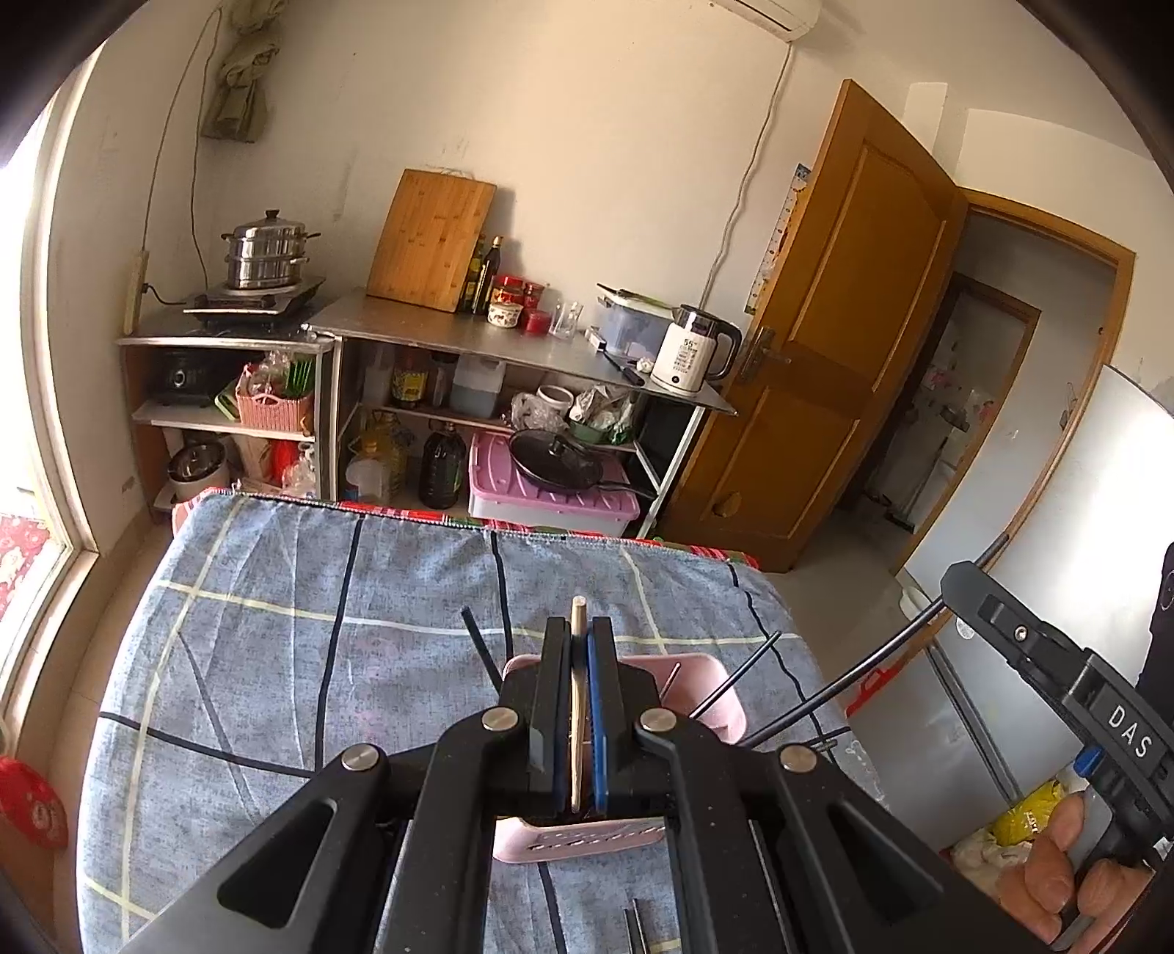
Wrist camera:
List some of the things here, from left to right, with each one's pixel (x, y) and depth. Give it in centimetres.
pink plastic basket: [264, 412], 95.9 cm
clear plastic container: [378, 374], 128.6 cm
wooden cutting board: [434, 222], 112.4 cm
dark glass bottle: [443, 465], 154.7 cm
clear plastic container: [444, 363], 135.1 cm
dark glass bottle: [467, 304], 130.6 cm
clear plastic container: [478, 383], 139.9 cm
dark glass bottle: [491, 265], 125.6 cm
pink storage box: [498, 491], 130.7 cm
pink storage box: [516, 841], 22.5 cm
black frying pan: [552, 461], 135.0 cm
clear plastic container: [634, 327], 130.5 cm
white electric kettle: [688, 346], 113.9 cm
wooden door: [853, 294], 118.3 cm

